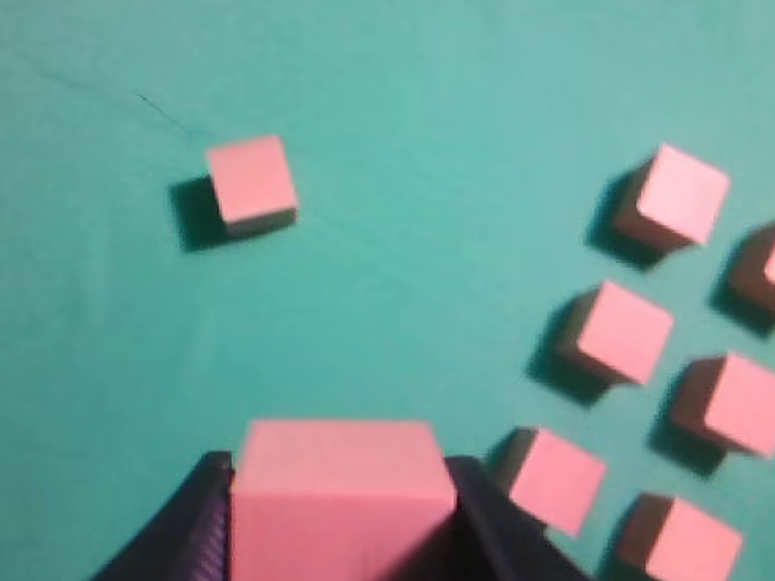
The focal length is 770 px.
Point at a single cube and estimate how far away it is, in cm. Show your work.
Pixel: (249, 185)
Edge pixels: (242, 141), (264, 232)
Apparent size = √((264 − 242)² + (232 − 141)²) = 94 px
True size ≈ 3.8 cm
Depth = focal length × true size ÷ apparent size = 770 × 3.8 ÷ 94 = 31.1 cm
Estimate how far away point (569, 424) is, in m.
0.33
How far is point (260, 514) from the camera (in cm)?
10.1
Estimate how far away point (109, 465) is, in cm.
31.4
